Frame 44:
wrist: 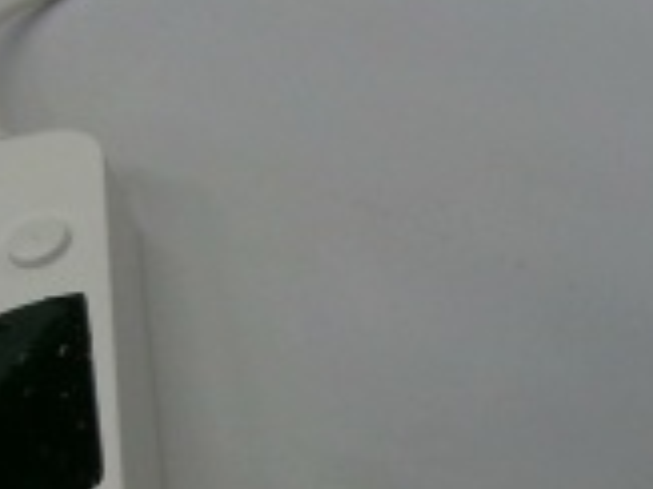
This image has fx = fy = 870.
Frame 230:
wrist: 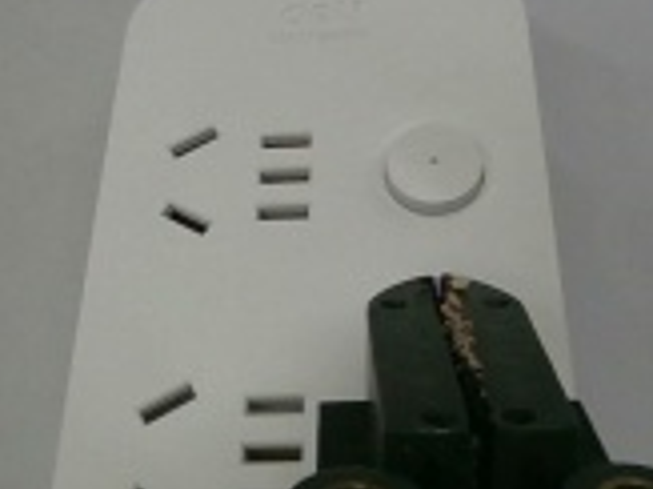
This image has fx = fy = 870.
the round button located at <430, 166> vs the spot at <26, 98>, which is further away the spot at <26, 98>
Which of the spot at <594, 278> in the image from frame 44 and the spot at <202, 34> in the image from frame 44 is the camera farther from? the spot at <202, 34> in the image from frame 44
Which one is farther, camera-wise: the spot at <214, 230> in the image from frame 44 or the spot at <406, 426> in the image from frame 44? the spot at <214, 230> in the image from frame 44
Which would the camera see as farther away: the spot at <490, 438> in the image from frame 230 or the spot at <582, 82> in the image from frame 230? the spot at <582, 82> in the image from frame 230
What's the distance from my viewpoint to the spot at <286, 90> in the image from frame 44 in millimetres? 292 mm
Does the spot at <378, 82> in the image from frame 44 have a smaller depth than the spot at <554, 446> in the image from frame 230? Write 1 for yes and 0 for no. 0
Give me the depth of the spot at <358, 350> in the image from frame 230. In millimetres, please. 104 mm
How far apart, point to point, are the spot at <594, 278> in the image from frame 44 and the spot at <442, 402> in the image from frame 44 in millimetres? 54 mm
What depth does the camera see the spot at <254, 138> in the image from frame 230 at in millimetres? 130 mm
